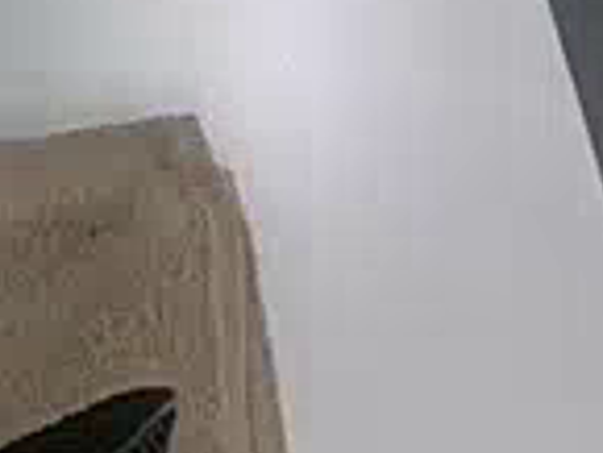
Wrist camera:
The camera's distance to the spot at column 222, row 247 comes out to 26.3 centimetres.
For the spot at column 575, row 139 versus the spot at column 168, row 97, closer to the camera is the spot at column 168, row 97.
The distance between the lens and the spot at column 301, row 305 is 29.5 centimetres.
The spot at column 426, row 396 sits 30.8 centimetres from the camera.
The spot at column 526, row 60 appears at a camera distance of 37.0 centimetres.
